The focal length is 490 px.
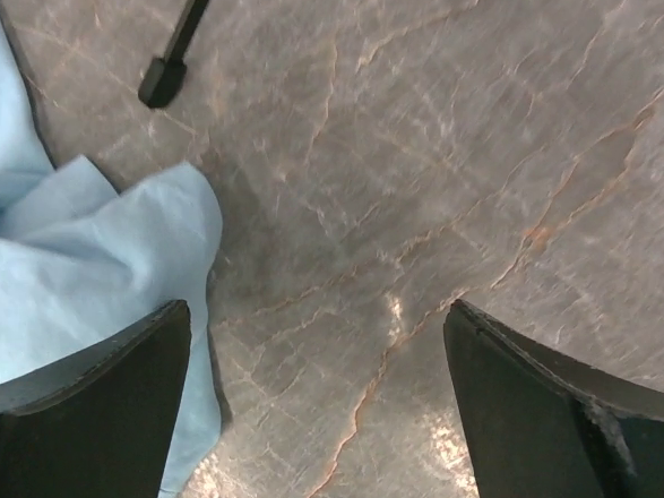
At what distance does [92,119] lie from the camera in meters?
0.204

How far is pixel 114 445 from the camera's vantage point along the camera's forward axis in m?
0.092

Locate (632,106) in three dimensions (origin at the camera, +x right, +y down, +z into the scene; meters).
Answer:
(0.122, -0.057, 0.200)

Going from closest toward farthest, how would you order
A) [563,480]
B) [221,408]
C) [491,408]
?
[563,480]
[491,408]
[221,408]

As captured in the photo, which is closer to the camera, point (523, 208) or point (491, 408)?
point (491, 408)

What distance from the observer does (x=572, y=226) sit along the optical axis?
0.198 metres

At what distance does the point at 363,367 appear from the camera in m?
0.197

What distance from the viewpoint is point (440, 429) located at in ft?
0.639

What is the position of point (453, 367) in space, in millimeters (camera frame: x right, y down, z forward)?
(35, 34, 140)

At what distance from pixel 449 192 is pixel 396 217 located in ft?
0.078

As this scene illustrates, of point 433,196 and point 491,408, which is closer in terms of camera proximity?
point 491,408

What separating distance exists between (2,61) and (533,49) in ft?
0.718

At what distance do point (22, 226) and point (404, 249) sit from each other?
0.151m

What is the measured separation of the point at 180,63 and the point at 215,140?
0.032 meters

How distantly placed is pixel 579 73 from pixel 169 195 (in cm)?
16.9

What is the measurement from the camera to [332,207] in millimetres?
200

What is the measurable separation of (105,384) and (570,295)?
0.573 feet

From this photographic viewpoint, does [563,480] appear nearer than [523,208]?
Yes

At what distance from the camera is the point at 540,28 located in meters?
0.202

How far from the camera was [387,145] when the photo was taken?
0.659 ft

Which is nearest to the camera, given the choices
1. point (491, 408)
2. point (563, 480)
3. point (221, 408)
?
point (563, 480)

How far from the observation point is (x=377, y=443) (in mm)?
195

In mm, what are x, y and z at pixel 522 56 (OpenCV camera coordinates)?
(78, -79, 202)
